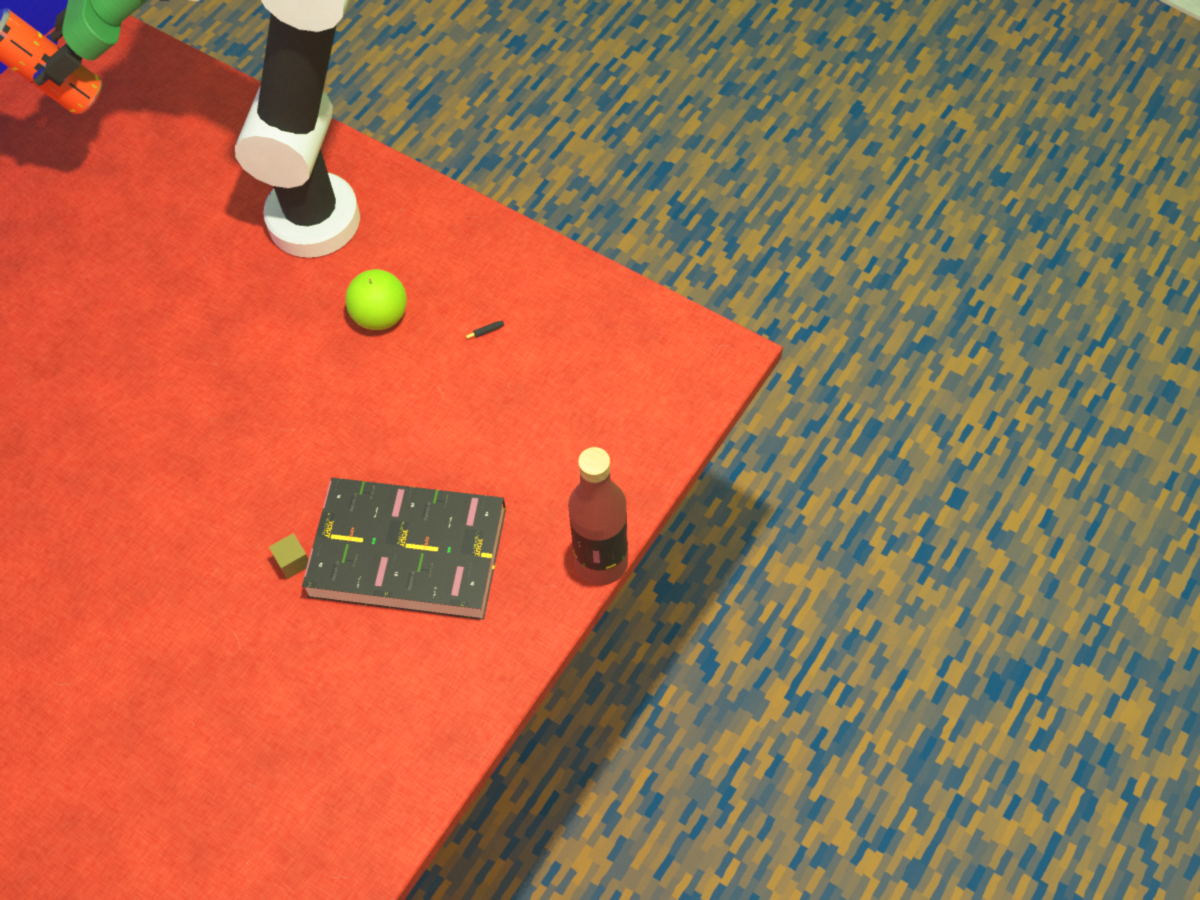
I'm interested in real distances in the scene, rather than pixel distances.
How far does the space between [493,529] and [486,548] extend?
0.024 meters

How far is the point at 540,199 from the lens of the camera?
266.7 cm

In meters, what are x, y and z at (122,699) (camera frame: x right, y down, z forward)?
(-0.510, 0.267, 1.488)

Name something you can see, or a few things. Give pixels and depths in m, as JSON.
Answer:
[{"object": "book", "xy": [405, 548], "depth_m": 1.531}, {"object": "bottle", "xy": [598, 521], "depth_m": 1.407}]

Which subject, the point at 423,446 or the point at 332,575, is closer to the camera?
the point at 332,575

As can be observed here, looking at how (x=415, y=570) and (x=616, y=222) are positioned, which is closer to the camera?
(x=415, y=570)

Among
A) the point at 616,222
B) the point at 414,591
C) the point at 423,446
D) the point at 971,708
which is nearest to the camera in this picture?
the point at 414,591

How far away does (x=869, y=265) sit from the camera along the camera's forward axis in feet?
8.424

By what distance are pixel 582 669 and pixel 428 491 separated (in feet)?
2.374

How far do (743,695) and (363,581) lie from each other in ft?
2.792

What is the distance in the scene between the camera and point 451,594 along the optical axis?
150.3cm

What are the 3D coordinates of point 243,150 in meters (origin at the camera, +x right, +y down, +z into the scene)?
(-0.413, -0.347, 1.614)

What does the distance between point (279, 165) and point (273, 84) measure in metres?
0.118

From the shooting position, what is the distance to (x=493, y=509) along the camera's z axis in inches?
61.07

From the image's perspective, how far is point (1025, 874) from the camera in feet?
6.654

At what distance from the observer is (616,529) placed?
1429 mm

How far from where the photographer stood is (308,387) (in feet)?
5.490

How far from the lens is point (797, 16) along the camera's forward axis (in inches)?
113.45
